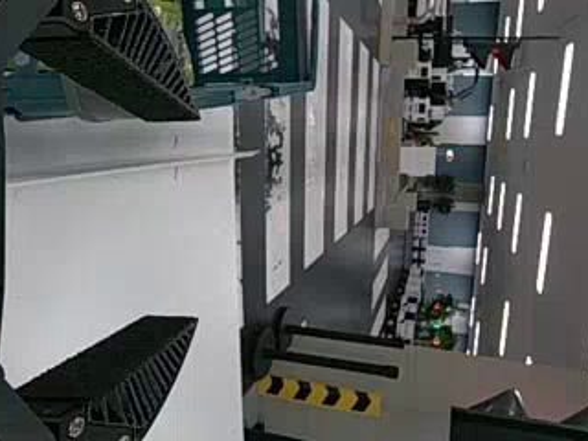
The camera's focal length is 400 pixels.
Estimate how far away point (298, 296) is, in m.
3.241
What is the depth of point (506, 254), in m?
8.969
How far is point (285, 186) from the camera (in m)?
2.795
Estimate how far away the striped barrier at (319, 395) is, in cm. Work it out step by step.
True size ≈ 77.9 cm
Edge pixels: (260, 384), (379, 406)
Size in pixels = √((379 − 260)² + (406 − 384)²) = 121 px
Distance from the camera = focal length × true size / size in pixels = 400 × 77.9 / 121 = 257.5 cm
